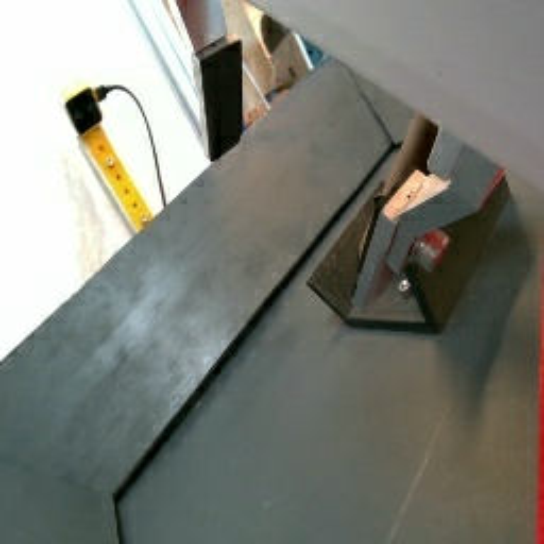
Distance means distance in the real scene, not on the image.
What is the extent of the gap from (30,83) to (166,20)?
225mm

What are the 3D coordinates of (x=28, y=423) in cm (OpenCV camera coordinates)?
(-24.9, 11.8, 34.7)

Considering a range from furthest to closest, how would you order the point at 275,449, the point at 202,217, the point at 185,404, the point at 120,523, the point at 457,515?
1. the point at 202,217
2. the point at 185,404
3. the point at 120,523
4. the point at 275,449
5. the point at 457,515

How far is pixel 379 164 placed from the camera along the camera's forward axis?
0.504m

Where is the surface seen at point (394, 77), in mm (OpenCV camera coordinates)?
(27, -31, 70)

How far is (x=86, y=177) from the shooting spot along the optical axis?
0.532 metres

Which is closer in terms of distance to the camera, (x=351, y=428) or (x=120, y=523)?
(x=351, y=428)

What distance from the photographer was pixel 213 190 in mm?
492

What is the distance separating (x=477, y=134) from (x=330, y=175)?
0.442 m

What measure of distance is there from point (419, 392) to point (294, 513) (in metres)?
0.084

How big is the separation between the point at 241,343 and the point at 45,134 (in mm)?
402

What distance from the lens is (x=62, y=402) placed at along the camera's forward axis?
0.355 meters

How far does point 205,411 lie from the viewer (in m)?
0.331

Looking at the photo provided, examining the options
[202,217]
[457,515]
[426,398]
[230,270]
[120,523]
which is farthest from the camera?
[202,217]

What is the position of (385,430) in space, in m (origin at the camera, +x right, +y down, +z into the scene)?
(0.065, 0.063, 0.178)

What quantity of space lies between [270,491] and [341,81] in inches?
22.06

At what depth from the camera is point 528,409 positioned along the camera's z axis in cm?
13.9

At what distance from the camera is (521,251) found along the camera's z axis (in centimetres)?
20.1

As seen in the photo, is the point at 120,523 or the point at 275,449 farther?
the point at 120,523

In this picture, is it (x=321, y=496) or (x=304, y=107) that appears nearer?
(x=321, y=496)

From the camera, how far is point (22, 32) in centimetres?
50.1

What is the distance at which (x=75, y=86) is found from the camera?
1.501ft

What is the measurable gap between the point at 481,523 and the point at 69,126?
0.610 m
